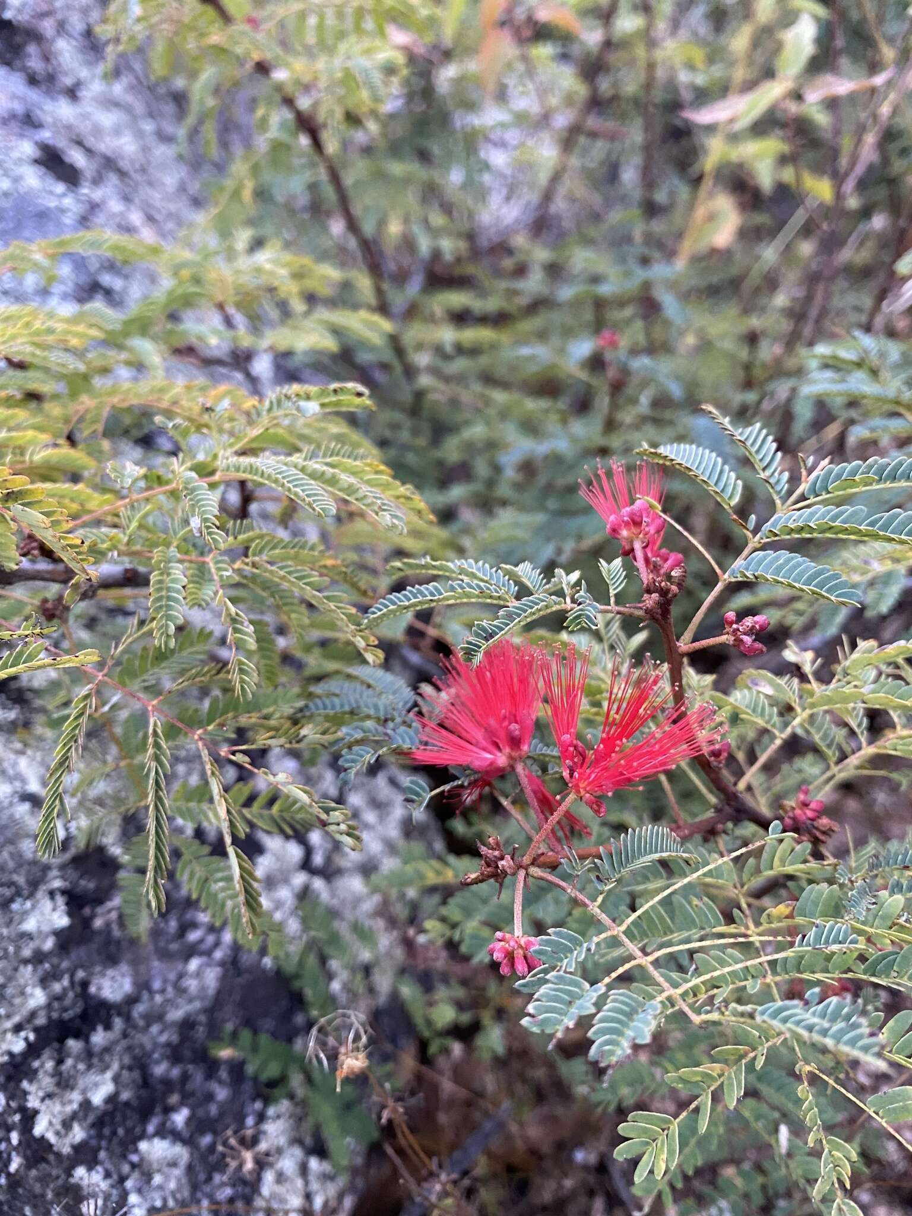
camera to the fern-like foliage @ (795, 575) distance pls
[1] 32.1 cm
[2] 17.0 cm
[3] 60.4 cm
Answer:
[2]
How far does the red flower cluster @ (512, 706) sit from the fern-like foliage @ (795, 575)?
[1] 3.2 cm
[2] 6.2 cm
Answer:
[2]
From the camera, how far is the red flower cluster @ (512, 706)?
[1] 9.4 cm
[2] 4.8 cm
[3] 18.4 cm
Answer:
[3]
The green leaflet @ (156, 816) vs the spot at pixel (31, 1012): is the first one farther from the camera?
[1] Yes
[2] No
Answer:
[2]
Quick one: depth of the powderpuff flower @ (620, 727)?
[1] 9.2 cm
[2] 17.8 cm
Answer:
[2]
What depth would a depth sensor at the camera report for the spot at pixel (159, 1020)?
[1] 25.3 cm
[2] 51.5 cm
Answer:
[1]
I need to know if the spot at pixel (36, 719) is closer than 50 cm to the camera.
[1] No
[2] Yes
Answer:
[2]
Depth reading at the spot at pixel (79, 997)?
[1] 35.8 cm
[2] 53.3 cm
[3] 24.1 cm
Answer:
[3]
